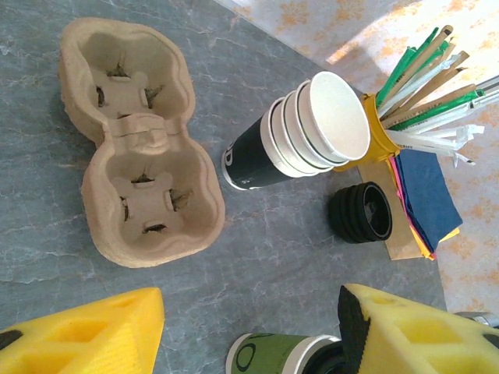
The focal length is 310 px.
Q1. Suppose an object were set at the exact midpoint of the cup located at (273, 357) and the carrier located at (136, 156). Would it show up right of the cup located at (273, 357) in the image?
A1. no

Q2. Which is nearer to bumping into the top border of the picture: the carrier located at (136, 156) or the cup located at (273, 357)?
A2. the carrier

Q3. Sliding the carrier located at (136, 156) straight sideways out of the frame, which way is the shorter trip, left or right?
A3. left

